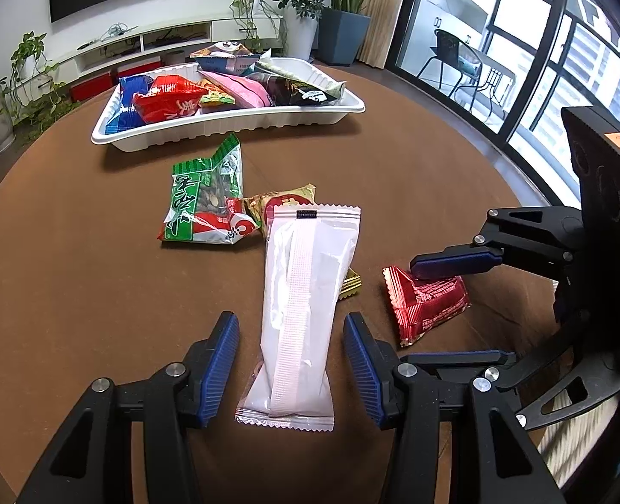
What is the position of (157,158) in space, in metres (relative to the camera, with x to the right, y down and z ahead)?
(-0.138, -0.086, 0.201)

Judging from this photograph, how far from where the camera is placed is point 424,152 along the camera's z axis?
28.8 cm

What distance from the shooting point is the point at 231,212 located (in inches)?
6.04

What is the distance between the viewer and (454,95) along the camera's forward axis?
2241mm

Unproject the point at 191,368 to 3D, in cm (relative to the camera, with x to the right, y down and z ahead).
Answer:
(-3.9, 3.9, 7.5)

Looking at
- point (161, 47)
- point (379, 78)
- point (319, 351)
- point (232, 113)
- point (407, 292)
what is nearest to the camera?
point (319, 351)

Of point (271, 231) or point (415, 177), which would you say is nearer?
point (271, 231)

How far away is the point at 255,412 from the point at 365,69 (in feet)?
10.04

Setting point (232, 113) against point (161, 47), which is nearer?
point (232, 113)

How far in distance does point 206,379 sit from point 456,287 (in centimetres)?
15.6

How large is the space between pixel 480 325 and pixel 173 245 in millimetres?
224

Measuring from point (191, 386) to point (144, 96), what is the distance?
22.4 cm

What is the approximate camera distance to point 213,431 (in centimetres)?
10.0

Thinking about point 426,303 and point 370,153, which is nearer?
point 426,303

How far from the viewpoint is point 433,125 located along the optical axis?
0.36 meters

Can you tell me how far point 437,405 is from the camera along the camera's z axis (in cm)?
5.9

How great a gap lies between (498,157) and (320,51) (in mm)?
1986

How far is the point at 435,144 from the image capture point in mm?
315

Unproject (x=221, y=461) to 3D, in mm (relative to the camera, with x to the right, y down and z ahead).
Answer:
(-40, 101, 91)

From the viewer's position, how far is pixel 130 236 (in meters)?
0.15

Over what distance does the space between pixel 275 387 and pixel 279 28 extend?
8.421 ft

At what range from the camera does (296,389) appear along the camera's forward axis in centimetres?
10.8

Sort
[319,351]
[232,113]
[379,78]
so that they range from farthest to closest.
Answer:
[379,78]
[232,113]
[319,351]
